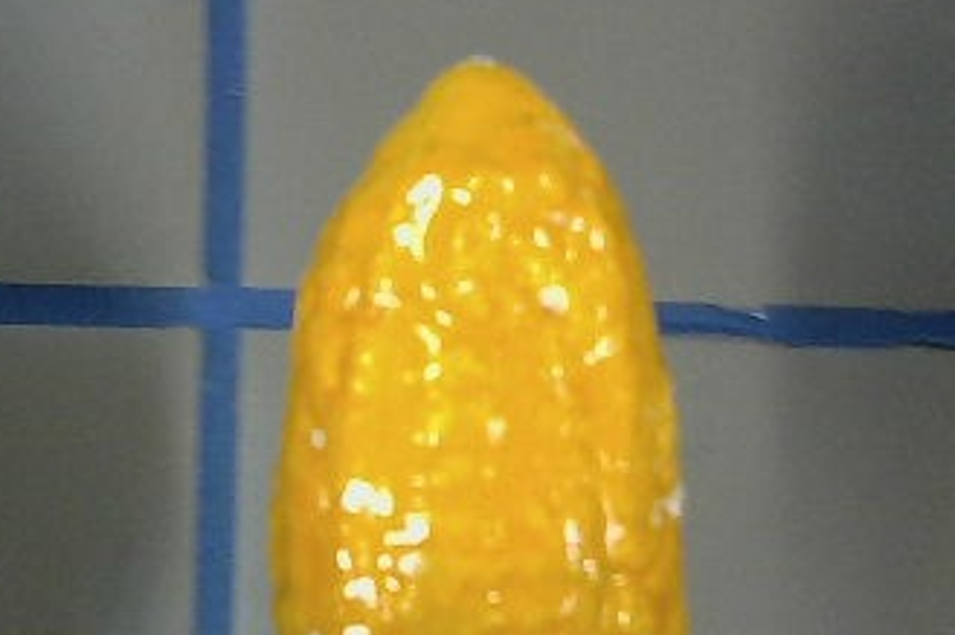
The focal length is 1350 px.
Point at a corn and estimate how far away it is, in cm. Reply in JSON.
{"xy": [474, 508], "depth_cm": 13.2}
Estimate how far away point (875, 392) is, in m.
0.322
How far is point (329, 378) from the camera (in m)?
0.136
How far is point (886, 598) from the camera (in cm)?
32.2
